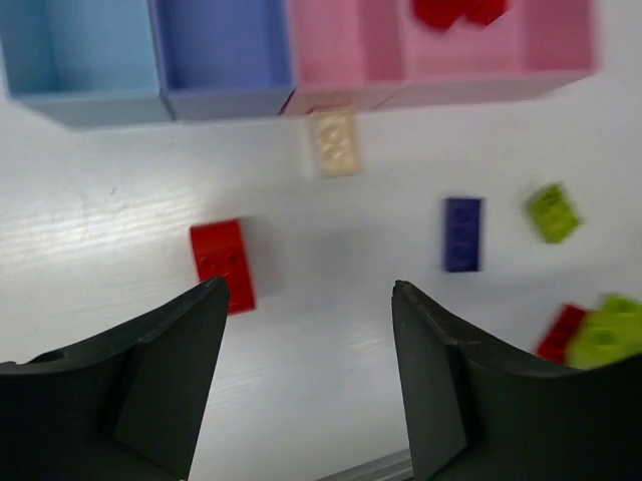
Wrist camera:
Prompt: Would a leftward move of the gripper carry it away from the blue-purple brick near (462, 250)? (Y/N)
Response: Y.

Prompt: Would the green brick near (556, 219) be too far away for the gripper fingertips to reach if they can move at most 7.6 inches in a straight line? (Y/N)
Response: Y.

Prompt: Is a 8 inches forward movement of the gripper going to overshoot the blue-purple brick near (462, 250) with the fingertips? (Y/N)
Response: Y.

